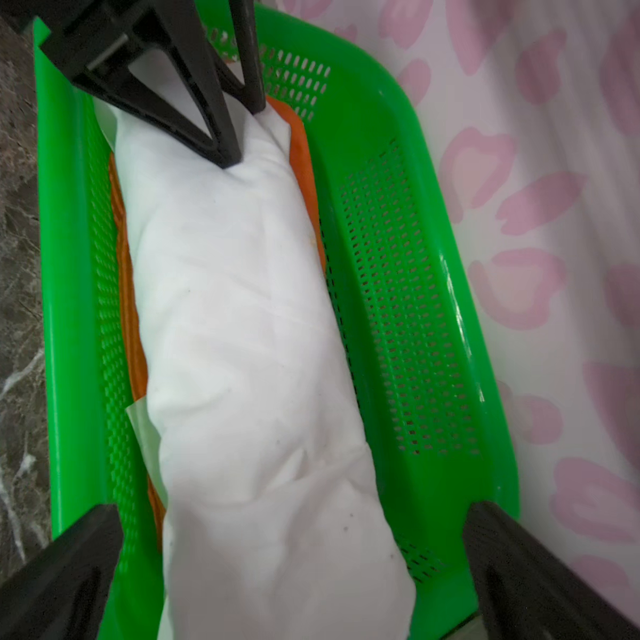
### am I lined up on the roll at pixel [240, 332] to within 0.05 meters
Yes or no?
yes

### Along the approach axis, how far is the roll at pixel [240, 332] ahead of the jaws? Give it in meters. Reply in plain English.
Only counting the approach direction, the roll at pixel [240, 332] is forward of the fingertip plane by 0.068 meters.

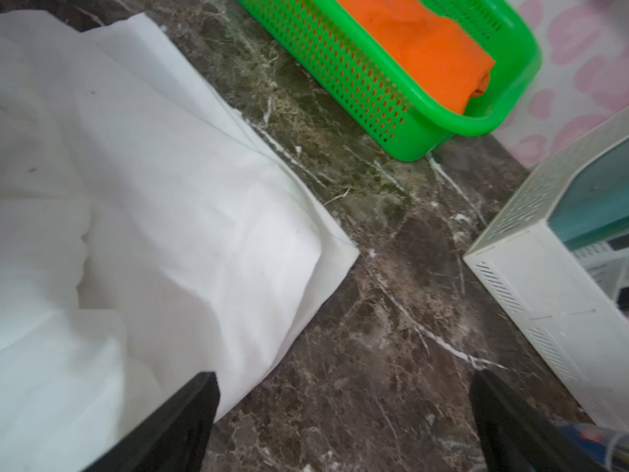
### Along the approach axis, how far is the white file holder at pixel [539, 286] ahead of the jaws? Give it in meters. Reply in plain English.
Only counting the approach direction, the white file holder at pixel [539, 286] is forward of the fingertip plane by 0.138 meters.

